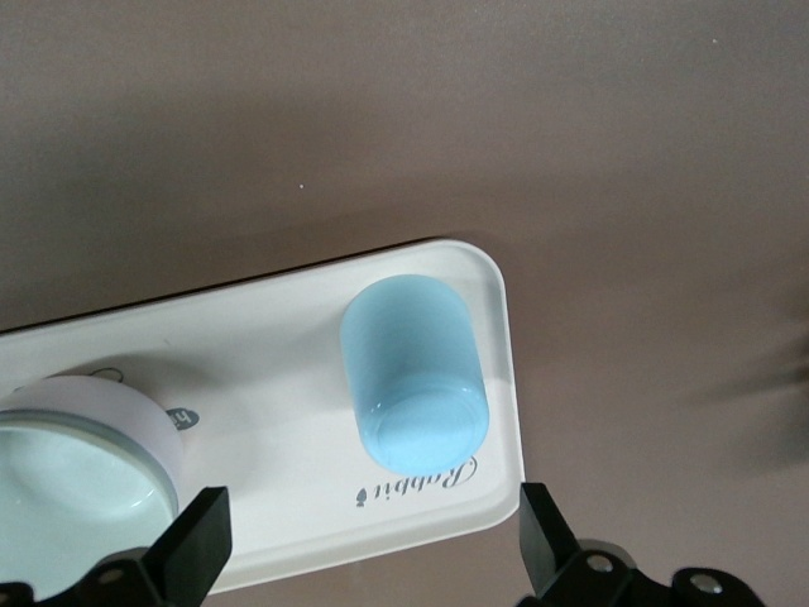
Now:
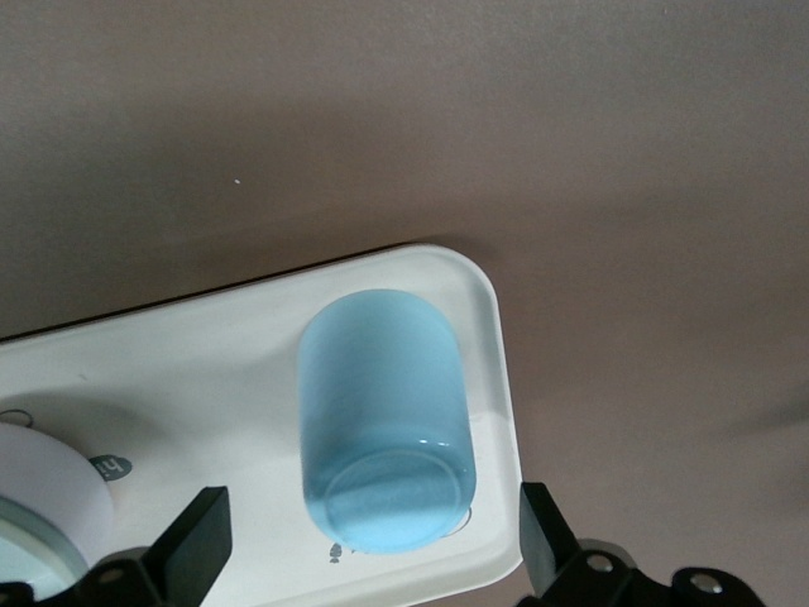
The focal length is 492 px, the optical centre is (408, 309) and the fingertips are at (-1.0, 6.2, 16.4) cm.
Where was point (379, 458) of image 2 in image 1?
[417, 398]
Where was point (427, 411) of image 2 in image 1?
[453, 365]
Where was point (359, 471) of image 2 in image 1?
[402, 409]
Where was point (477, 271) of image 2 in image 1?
[489, 261]
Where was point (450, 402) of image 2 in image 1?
[470, 361]
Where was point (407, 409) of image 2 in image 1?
[438, 363]
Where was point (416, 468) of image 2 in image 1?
[445, 405]
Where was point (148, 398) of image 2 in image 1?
[218, 362]
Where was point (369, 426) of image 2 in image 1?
[409, 376]
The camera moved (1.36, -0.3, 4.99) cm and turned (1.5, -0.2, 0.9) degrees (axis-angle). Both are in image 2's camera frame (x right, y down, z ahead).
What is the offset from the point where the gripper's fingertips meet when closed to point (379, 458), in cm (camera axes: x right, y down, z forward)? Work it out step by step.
Same point in image 1: (417, 398)
Lens distortion: small
With the camera's turn undone = (417, 398) rotated by (-1.5, 0.2, -0.9) degrees = (420, 411)
Shift in y = 411 - 458 = -47 px
Pixels from centre = 411 - 309 = 102 px
Depth = (focal length * move down - pixels from centre * move ahead) / shift = (492 * (-0.3) - 102 * 4.99) / (-47) = (-147.6 - 508.98) / (-47) = -656.58 / (-47) = 14.0 cm
Right of the camera = (x - centre x) * depth / focal length = (379 - 408) * 14.0 / 492 = -0.8 cm
Down from the camera = (y - centre y) * depth / focal length = (458 - 309) * 14.0 / 492 = 4.2 cm
From the fingertips = (right, down, depth) - fingertips = (-0.8, 4.2, 14.0) - (-1.0, 6.2, 16.4) = (0.2, -2.0, -2.4) cm
Between the fingers? no
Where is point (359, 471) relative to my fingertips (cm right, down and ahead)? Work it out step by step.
Same point in image 1: (402, 409)
Lens distortion: small
With the camera's turn undone = (402, 409) rotated by (-1.5, 0.2, -0.9) degrees = (405, 423)
Shift in y = 423 - 471 = -48 px
Pixels from centre = 423 - 309 = 114 px
Depth = (focal length * move down - pixels from centre * move ahead) / shift = (492 * (-0.3) - 114 * 4.99) / (-48) = (-147.6 - 568.86) / (-48) = -716.46 / (-48) = 14.9 cm
Right of the camera = (x - centre x) * depth / focal length = (359 - 408) * 14.9 / 492 = -1.5 cm
Down from the camera = (y - centre y) * depth / focal length = (471 - 309) * 14.9 / 492 = 4.9 cm
From the fingertips = (right, down, depth) - fingertips = (-1.5, 4.9, 14.9) - (-1.0, 6.2, 16.4) = (-0.5, -1.3, -1.5) cm
Between the fingers? maybe
